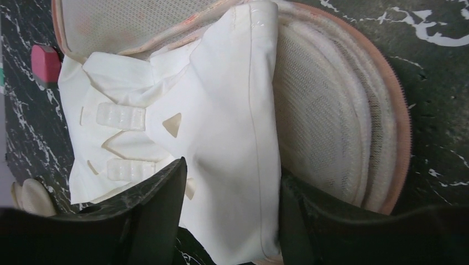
If a divider is placed between the pink eraser seen at <46, 64> and the white strap seen at <121, 117>, on which side of it in the image does the white strap seen at <121, 117> end up, right or left? right
Consider two claims. First: the pink eraser seen at <46, 64> is farther from the lens than the white strap seen at <121, 117>. Second: the white strap seen at <121, 117> is farther from the lens than the pink eraser seen at <46, 64>. Which one is correct, the second claim or the first claim? the first claim
In a swap of the pink eraser seen at <46, 64> and the white strap seen at <121, 117>, is the white strap seen at <121, 117>'s trip across the image toward the left or right? left
When rendering a z-buffer whose values increase with distance from the camera, which has the smaller value, the pink eraser seen at <46, 64> or the white strap seen at <121, 117>? the white strap
